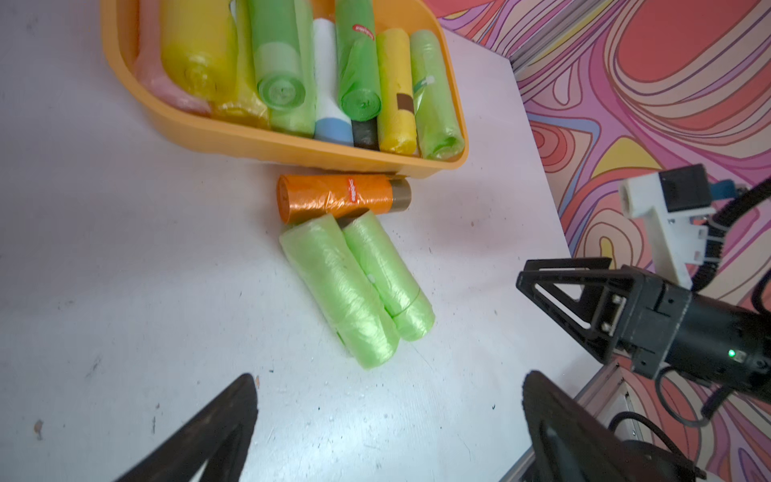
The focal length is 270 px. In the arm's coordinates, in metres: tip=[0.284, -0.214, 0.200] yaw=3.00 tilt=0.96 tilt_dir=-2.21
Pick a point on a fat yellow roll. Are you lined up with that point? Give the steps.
Fat yellow roll: at (242, 107)
Spot straight below the gripper: (269, 358)
Error right in the picture ≈ -0.059 m
Error up in the picture ≈ 0.186 m
Picture right, in the arm's axes = (cos(yaw), sin(yaw)) = (cos(3.00), sin(3.00)) = (-0.990, 0.141)
Picture up, in the arm's axes = (-sin(yaw), cos(yaw)) = (-0.141, -0.990)
Move = error right × picture right + error up × picture up = -0.059 × (-0.990, 0.141) + 0.186 × (-0.141, -0.990) = (0.032, -0.192) m
Target = tip + move = (0.284, -0.214) + (0.032, -0.192) = (0.316, -0.406) m
Length of the move = √(0.032² + (-0.192)²) = 0.195 m
Lined up (within 0.02 m)? 0.195 ≥ 0.02, so no
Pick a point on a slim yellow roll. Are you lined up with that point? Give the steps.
Slim yellow roll: at (397, 133)
Spot straight below the gripper: (269, 358)
Error right in the picture ≈ 0.082 m
Error up in the picture ≈ 0.207 m
Picture right, in the arm's axes = (cos(yaw), sin(yaw)) = (cos(3.00), sin(3.00)) = (-0.990, 0.141)
Picture up, in the arm's axes = (-sin(yaw), cos(yaw)) = (-0.141, -0.990)
Move = error right × picture right + error up × picture up = 0.082 × (-0.990, 0.141) + 0.207 × (-0.141, -0.990) = (-0.110, -0.193) m
Target = tip + move = (0.284, -0.214) + (-0.110, -0.193) = (0.174, -0.407) m
Length of the move = √((-0.110)² + (-0.193)²) = 0.222 m
Lined up (within 0.02 m)? 0.222 ≥ 0.02, so no
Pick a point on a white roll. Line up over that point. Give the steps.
White roll: at (333, 123)
Spot straight below the gripper: (269, 358)
Error right in the picture ≈ 0.024 m
Error up in the picture ≈ 0.216 m
Picture right, in the arm's axes = (cos(yaw), sin(yaw)) = (cos(3.00), sin(3.00)) = (-0.990, 0.141)
Picture up, in the arm's axes = (-sin(yaw), cos(yaw)) = (-0.141, -0.990)
Move = error right × picture right + error up × picture up = 0.024 × (-0.990, 0.141) + 0.216 × (-0.141, -0.990) = (-0.054, -0.210) m
Target = tip + move = (0.284, -0.214) + (-0.054, -0.210) = (0.230, -0.424) m
Length of the move = √((-0.054)² + (-0.210)²) = 0.217 m
Lined up already (within 0.02 m)? 0.217 ≥ 0.02, so no
